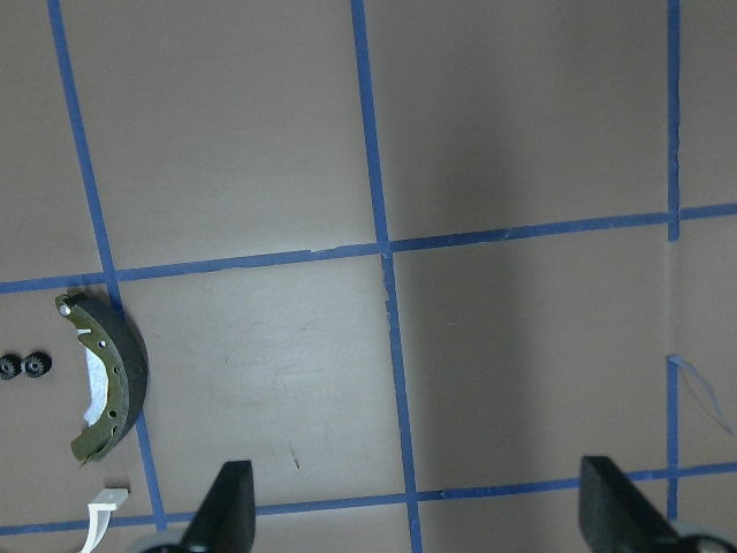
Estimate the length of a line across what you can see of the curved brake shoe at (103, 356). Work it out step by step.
Actual span ≈ 13.1 cm
Opposite edges: (97, 299), (113, 446)
Apparent span = sqrt((113 - 97)^2 + (446 - 299)^2) = 148 px
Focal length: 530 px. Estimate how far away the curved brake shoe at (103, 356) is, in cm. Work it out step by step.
Distance from the camera = focal length * actual span / apparent span = 530 * 13.1 / 148 = 46.9 cm
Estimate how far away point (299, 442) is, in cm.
49.0
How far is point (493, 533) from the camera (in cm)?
50.4
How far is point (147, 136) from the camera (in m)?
0.440
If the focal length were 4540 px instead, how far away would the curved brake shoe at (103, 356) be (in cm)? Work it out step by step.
Distance from the camera = focal length * actual span / apparent span = 4540 * 13.1 / 148 = 401.9 cm
